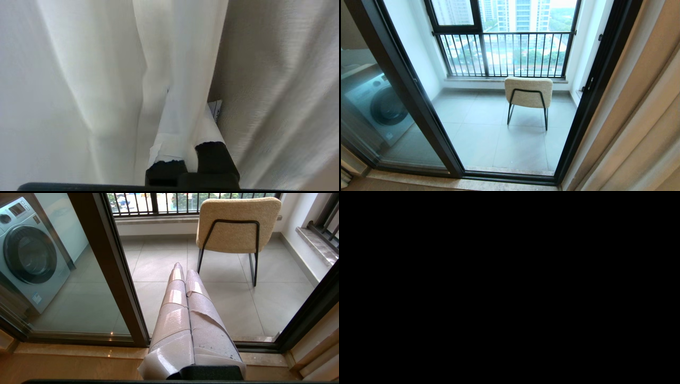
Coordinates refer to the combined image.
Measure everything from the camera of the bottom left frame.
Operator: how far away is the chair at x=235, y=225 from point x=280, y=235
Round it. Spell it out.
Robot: One hundred thirty-eight centimetres.
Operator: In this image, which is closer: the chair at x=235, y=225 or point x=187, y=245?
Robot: The chair at x=235, y=225.
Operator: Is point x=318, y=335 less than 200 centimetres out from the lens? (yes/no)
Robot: Yes.
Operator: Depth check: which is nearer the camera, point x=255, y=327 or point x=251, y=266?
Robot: Point x=255, y=327.
